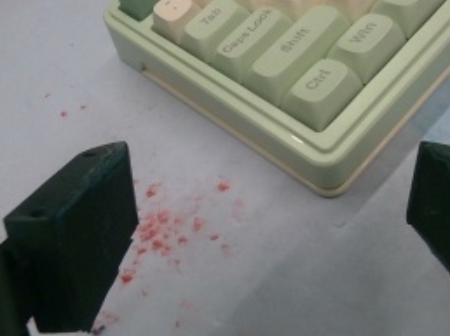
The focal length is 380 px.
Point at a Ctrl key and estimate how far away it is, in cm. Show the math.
Location: (323, 91)
Edge pixels: (298, 120), (346, 67)
Apparent size = sqrt((346 - 298)^2 + (120 - 67)^2) = 72 px
Real size ≈ 2.2 cm
Distance from the camera = focal length * real size / apparent size = 380 * 2.2 / 72 = 11.6 cm
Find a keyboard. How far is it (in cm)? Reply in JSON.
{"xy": [307, 61], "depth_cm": 12.9}
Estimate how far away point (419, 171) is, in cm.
9.5
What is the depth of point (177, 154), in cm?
16.4
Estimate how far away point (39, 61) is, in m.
0.231
